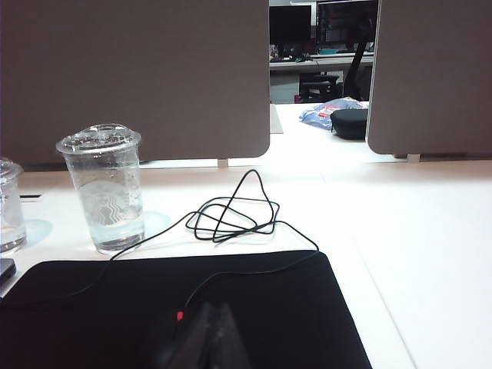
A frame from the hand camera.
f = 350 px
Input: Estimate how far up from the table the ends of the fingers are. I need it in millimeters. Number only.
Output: 184
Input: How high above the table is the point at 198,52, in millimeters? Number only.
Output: 230
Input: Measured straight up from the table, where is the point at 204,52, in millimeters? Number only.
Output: 229
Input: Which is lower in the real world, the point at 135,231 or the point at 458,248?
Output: point at 458,248
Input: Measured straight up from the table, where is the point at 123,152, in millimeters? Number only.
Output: 134
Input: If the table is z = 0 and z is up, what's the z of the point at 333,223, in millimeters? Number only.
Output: 0
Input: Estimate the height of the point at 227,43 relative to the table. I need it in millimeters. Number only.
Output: 244
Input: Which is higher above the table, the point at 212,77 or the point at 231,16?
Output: point at 231,16
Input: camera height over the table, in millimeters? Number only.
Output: 255
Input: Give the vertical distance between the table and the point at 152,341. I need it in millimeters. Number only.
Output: 29
